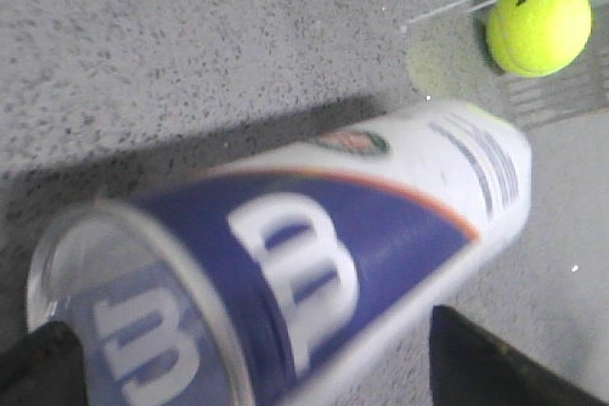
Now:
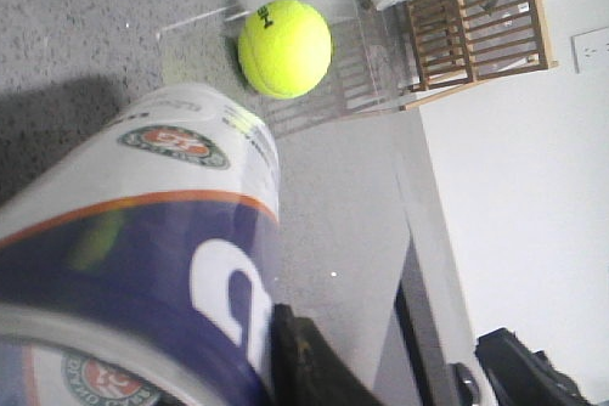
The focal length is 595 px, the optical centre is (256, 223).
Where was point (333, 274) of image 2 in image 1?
[575, 267]
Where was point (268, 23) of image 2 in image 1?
[520, 1]
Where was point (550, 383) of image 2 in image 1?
out of view
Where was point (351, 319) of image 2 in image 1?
[595, 319]
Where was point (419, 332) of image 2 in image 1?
out of view
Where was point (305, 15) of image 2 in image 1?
out of view
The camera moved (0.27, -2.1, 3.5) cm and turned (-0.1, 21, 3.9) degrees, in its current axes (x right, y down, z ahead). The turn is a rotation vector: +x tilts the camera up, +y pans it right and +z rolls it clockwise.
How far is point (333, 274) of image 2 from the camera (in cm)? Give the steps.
Match in image 1: (575, 267)
Lens distortion: small
Without the rotation = (575, 267) rotated by (0.1, -21, -3.9) degrees = (333, 249)
Parallax in y = 249 − 274 = -25 px
Pixels from centre = 249 − 223 = 26 px
Depth = (focal length × move down − pixels from centre × move ahead) / parallax = (595 × (-2.1) − 26 × 3.5) / (-25) = (-1249.5 − 91) / (-25) = -1340.5 / (-25) = 53.6 cm
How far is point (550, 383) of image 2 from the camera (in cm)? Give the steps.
Match in image 1: out of view, so can't triangulate
Estimated depth ≈ 38.5 cm
